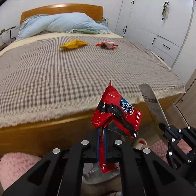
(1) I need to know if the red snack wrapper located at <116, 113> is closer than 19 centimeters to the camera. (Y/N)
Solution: Y
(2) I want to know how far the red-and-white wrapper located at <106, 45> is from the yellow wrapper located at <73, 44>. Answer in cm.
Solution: I get 20.8 centimeters.
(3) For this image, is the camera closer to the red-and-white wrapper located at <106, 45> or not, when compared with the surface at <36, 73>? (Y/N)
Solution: N
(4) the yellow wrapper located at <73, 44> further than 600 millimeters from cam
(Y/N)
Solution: N
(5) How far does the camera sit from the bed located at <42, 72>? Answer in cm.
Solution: Roughly 26.7 centimeters.
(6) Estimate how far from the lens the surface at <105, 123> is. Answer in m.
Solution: The surface at <105, 123> sits about 0.104 meters away.
